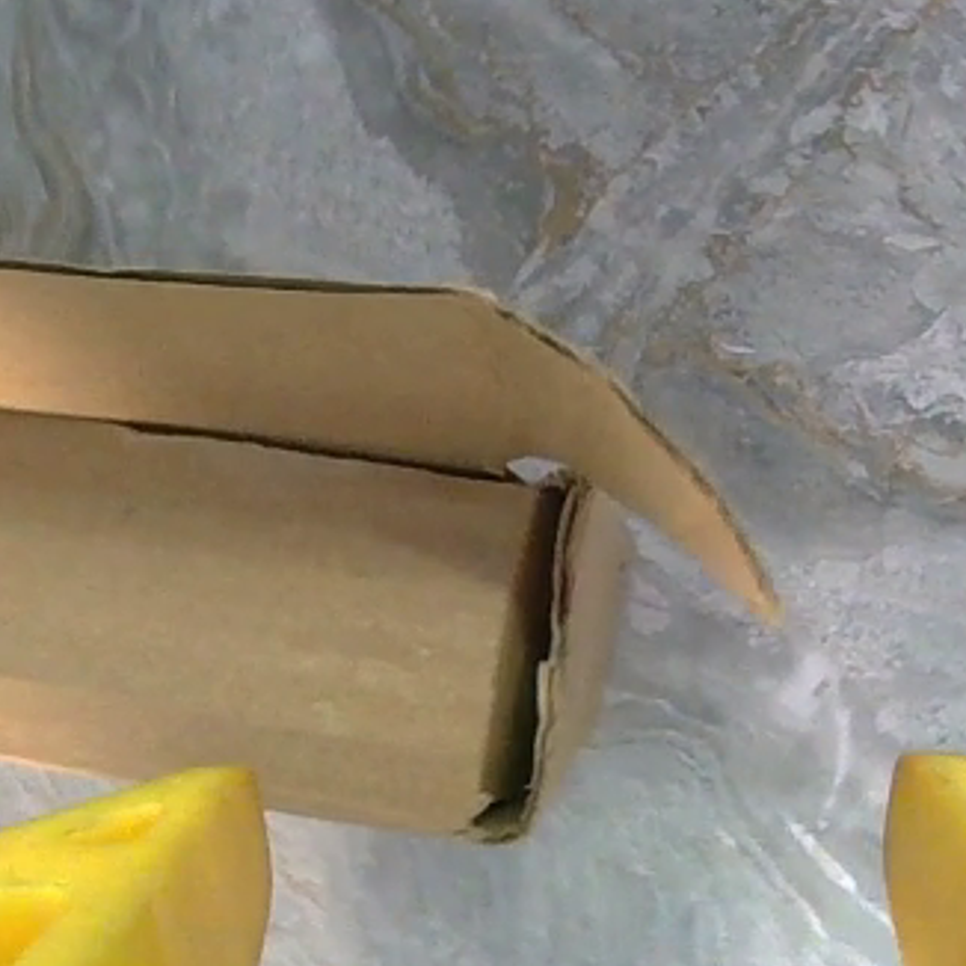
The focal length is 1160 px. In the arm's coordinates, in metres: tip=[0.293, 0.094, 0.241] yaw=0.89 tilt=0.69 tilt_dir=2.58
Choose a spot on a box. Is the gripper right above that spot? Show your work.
Box: pixel (90, 523)
Where the gripper would land: (654, 711)
Error right in the picture: about -0.074 m
Error up in the picture: about 0.033 m
Picture right, in the arm's axes = (cos(yaw), sin(yaw)) = (cos(0.89), sin(0.89)) = (0.629, 0.777)
Picture up, in the arm's axes = (-sin(yaw), cos(yaw)) = (-0.777, 0.629)
Move = error right * picture right + error up * picture up = -0.074 * (0.629, 0.777) + 0.033 * (-0.777, 0.629) = (-0.072, -0.037) m
New position = tip + move = (0.293, 0.094) + (-0.072, -0.037) = (0.221, 0.057) m
Length of the move = sqrt((-0.072)^2 + (-0.037)^2) = 0.081 m
Lined up (within 0.02 m)? 0.081 >= 0.02, so no
